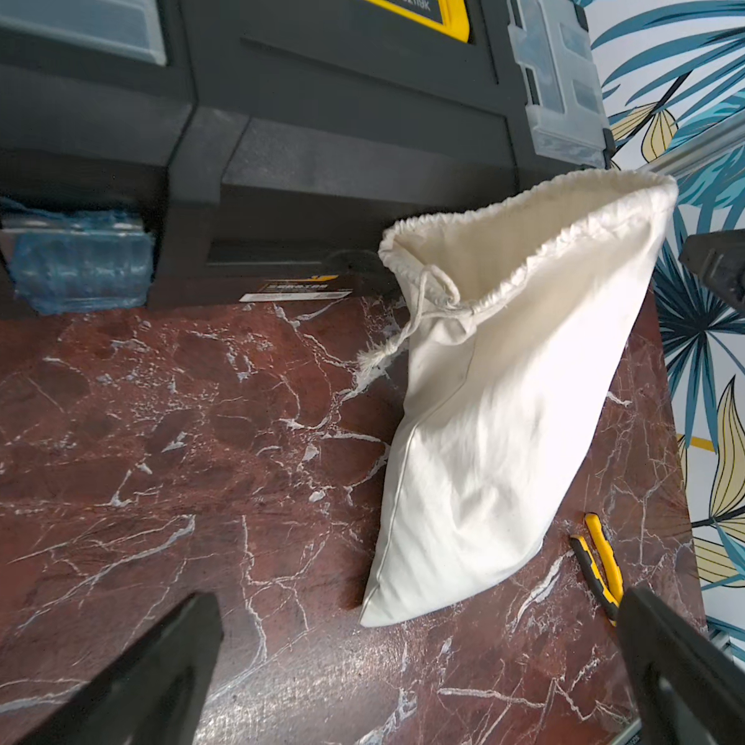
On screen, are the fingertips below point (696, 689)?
no

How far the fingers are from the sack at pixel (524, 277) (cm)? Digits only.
15.2

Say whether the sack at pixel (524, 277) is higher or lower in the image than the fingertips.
higher

